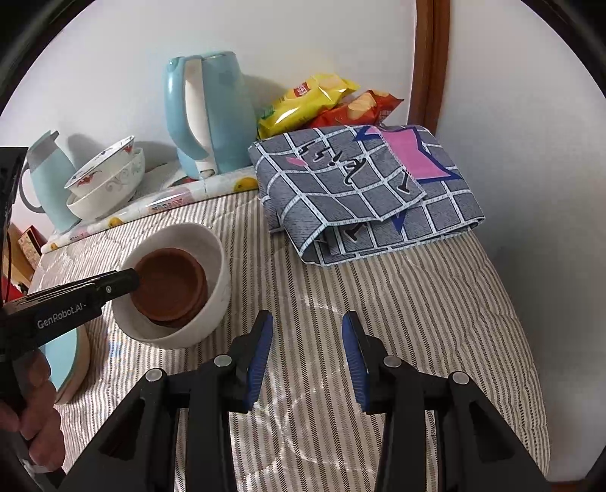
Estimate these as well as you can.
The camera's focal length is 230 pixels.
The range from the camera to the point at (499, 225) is 0.306 m.
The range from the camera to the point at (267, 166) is 0.242 m.
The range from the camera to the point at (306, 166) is 0.259 m.
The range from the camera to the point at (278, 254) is 0.250 m.
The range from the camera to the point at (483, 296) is 0.205 m.
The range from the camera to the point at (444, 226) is 0.238 m.
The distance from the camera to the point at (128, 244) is 0.278 m.
